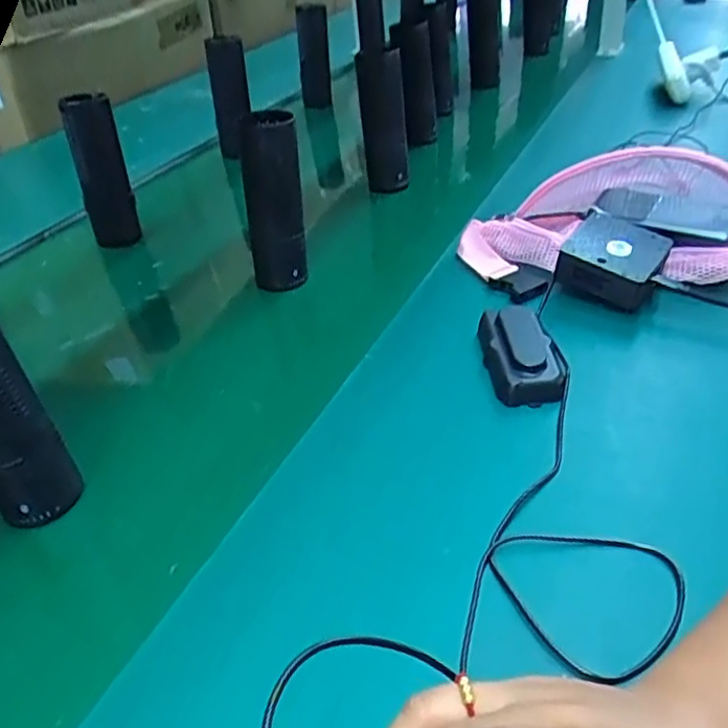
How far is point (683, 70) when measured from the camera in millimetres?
902

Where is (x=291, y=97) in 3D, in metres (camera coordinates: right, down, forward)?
(-0.131, -0.478, 1.183)

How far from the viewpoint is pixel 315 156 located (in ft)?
4.040

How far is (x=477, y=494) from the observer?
0.461 meters

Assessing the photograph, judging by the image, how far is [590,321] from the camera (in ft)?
1.855

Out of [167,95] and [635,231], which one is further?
[167,95]

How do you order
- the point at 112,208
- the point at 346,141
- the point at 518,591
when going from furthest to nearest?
the point at 346,141 > the point at 112,208 > the point at 518,591

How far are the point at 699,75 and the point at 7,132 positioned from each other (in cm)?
110.8

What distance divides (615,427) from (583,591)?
157 mm

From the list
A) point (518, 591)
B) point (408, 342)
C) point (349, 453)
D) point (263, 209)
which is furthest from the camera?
point (263, 209)

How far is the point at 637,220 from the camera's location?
610 mm

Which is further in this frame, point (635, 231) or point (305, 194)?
point (305, 194)

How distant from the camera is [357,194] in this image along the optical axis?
2.676ft

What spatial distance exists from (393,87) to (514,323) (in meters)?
0.394

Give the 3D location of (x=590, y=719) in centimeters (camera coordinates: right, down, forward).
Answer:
(7.3, 11.4, 21.1)

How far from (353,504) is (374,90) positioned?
0.528m

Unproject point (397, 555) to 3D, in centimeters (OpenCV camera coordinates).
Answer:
(2.3, 12.8, 43.9)

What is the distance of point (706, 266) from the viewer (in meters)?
0.575

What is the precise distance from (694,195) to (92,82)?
1.054m

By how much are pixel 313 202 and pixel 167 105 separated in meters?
0.325

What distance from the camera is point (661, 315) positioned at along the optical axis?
1.829 feet

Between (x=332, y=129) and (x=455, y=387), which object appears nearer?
(x=455, y=387)

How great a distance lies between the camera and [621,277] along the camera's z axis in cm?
55.5
